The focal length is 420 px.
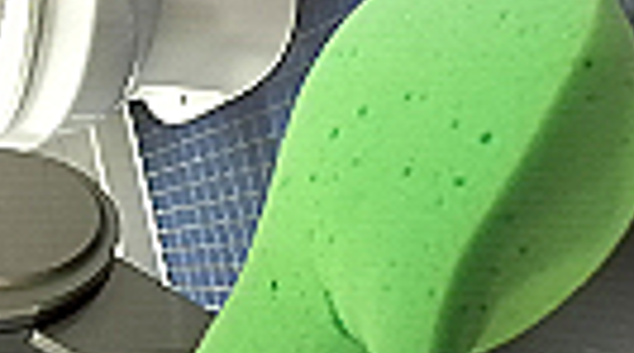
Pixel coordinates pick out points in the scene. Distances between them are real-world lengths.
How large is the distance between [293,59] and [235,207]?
0.360 meters

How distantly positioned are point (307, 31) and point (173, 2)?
23.5cm

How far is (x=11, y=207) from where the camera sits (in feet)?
0.811

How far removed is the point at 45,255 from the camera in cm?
23.4

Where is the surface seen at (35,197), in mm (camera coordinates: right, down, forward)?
(-173, 13, 260)

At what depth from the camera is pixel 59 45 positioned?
0.464 m

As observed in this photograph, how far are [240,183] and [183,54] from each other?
328 mm

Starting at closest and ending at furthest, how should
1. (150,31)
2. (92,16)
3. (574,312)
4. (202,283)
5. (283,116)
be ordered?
(574,312), (92,16), (150,31), (283,116), (202,283)

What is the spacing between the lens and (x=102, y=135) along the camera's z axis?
1.135 meters

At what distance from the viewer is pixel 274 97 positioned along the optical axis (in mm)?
833

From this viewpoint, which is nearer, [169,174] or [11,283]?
[11,283]

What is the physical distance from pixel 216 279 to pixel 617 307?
0.911 m

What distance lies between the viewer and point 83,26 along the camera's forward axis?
45.8 centimetres

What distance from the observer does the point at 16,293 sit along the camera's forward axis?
21.9 cm

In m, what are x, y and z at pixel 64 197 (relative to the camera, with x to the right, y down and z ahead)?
(-0.161, 0.014, 0.269)

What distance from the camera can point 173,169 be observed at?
1.087 meters

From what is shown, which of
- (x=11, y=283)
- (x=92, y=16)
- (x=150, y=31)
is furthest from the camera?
(x=150, y=31)

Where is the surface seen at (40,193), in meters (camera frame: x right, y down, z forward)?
(-0.173, 0.011, 0.263)

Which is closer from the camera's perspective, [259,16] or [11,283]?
[11,283]

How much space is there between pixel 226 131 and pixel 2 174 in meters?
0.683

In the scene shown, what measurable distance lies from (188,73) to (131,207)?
57.0cm

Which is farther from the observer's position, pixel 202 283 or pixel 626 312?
pixel 202 283

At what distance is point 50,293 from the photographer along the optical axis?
227 millimetres
